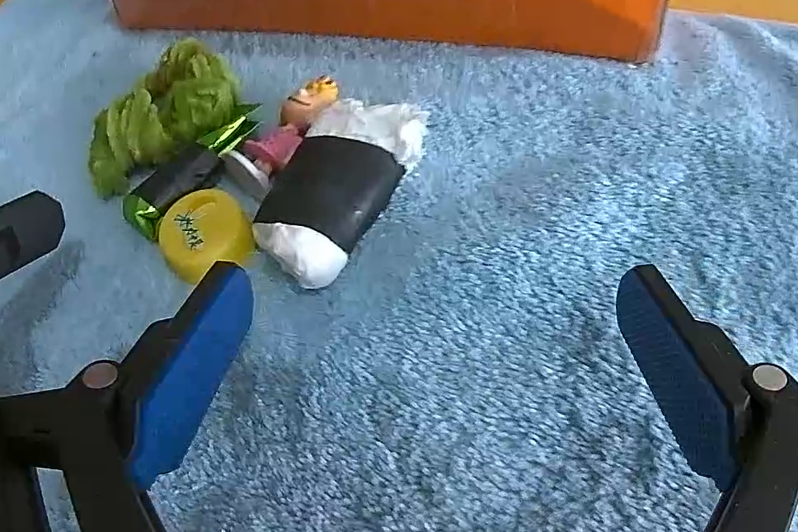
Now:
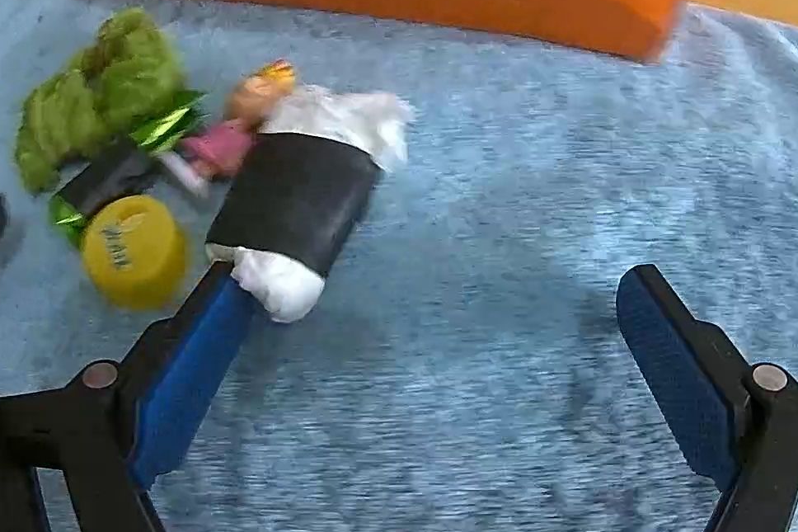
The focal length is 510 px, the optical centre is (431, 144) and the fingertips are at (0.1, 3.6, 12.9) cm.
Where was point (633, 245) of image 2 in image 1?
[631, 210]
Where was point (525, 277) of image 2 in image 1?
[538, 238]
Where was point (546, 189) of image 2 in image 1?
[554, 169]
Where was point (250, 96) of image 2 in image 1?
[299, 105]
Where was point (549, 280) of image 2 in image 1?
[558, 239]
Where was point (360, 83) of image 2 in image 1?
[392, 93]
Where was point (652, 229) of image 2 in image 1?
[647, 197]
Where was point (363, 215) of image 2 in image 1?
[391, 200]
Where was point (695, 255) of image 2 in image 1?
[687, 217]
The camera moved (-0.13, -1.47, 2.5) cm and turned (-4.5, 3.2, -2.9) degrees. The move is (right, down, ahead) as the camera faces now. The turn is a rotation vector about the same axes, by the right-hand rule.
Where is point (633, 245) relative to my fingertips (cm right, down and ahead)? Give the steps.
In image 1: (631, 210)
Lens distortion: significant, but it mostly cancels in the depth
With the camera's turn undone = (631, 210) rotated by (4.5, -3.2, 2.9) degrees = (595, 178)
Parallax in y = 178 - 245 = -67 px
Pixels from centre = 178 - 144 = 34 px
Depth = (focal length * move down - pixels from centre * move ahead) / parallax = (510 * (-1.47) - 34 * 2.5) / (-67) = (-749.7 - 85) / (-67) = -834.7 / (-67) = 12.5 cm
Right of the camera ≈ 5.3 cm
Down from the camera ≈ 2.7 cm
Offset = (right, down, depth) - fingertips = (5.3, 2.7, 12.5) - (0.1, 3.6, 12.9) = (5.2, -0.9, -0.4) cm
Between the fingers? no
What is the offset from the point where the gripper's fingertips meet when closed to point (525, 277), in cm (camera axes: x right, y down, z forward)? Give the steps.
In image 1: (538, 238)
Lens distortion: small
With the camera's turn undone = (538, 238) rotated by (4.5, -3.2, 2.9) degrees = (504, 201)
Parallax in y = 201 - 277 = -76 px
Pixels from centre = 201 - 144 = 57 px
Depth = (focal length * move down - pixels from centre * move ahead) / parallax = (510 * (-1.47) - 57 * 2.5) / (-76) = (-749.7 - 142.5) / (-76) = -892.2 / (-76) = 11.7 cm
Right of the camera ≈ 2.2 cm
Down from the camera ≈ 3.2 cm
Offset = (right, down, depth) - fingertips = (2.2, 3.2, 11.7) - (0.1, 3.6, 12.9) = (2.1, -0.4, -1.2) cm
Between the fingers? maybe
